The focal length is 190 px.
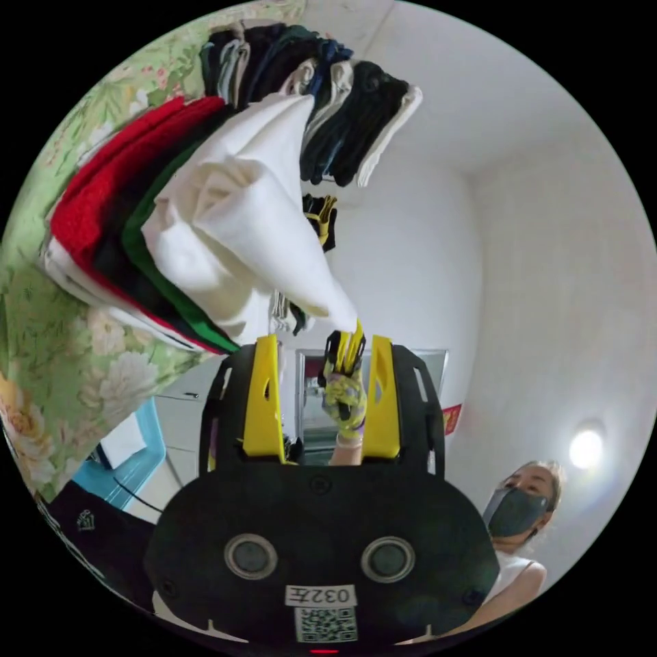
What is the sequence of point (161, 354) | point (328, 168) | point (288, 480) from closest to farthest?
point (288, 480) → point (161, 354) → point (328, 168)

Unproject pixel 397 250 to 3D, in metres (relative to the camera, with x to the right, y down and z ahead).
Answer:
(0.600, -0.751, 1.544)

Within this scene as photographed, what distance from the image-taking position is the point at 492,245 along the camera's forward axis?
151.1cm

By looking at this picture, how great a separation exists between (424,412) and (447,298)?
1966 mm

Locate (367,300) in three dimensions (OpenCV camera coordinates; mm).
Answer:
(314, -292, 1567)

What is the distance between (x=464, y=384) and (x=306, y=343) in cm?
176.2

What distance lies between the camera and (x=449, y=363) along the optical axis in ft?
5.662

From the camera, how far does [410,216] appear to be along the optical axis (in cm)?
151.6

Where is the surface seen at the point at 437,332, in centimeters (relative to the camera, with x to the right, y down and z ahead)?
(103.6, -2.1, 167.3)

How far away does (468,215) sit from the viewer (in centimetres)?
157.1

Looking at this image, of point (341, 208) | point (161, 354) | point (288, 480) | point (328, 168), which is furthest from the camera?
point (341, 208)

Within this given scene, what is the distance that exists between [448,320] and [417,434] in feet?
6.487

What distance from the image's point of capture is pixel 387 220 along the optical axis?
1.502 metres

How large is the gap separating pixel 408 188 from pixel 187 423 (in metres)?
2.765

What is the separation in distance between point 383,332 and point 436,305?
1.986 feet

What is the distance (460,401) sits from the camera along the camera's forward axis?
1800 millimetres

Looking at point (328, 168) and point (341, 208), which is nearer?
point (328, 168)

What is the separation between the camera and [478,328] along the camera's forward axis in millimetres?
1723

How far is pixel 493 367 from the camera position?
4.983 feet

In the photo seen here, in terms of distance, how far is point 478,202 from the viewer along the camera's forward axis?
154.7cm

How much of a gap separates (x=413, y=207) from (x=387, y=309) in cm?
106.8

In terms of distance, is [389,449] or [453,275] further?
[453,275]
